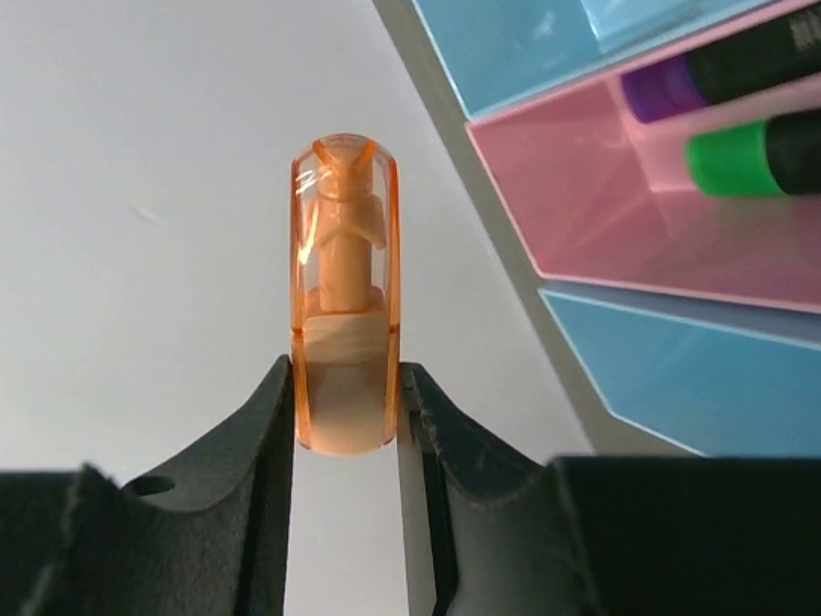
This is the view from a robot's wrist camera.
Edge to edge, the orange marker spans 2.4 centimeters.
Looking at the orange marker and the pink bin, what sits nearer the lens is the orange marker.
